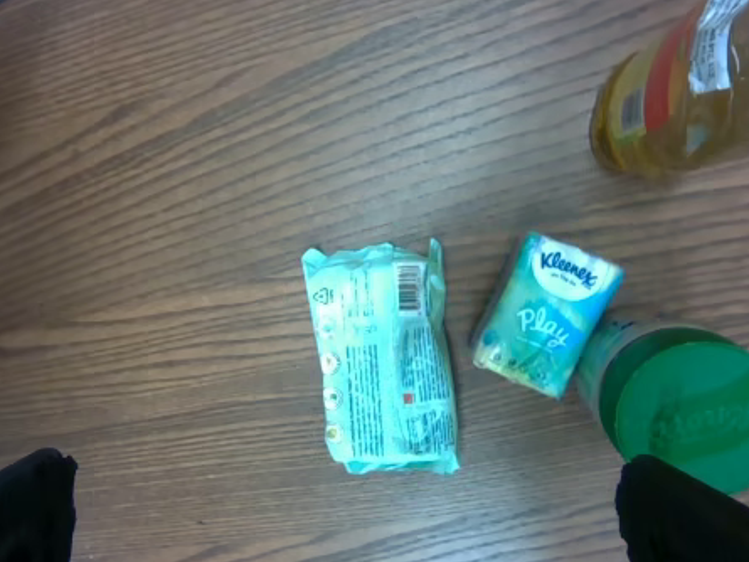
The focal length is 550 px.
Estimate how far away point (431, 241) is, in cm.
30.0
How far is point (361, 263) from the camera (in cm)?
29.8
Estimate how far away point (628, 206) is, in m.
0.285
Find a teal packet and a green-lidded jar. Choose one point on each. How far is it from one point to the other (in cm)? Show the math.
Teal packet: at (376, 288), depth ~ 29.3 cm
Green-lidded jar: at (687, 399), depth ~ 21.4 cm
Gap across the image ~ 12.8 cm
Depth gap = 29.3 - 21.4 = 7.9 cm
Distance = sqrt(gap across the image**2 + depth gap**2) = sqrt(12.8**2 + 7.9**2) = 15.0 cm
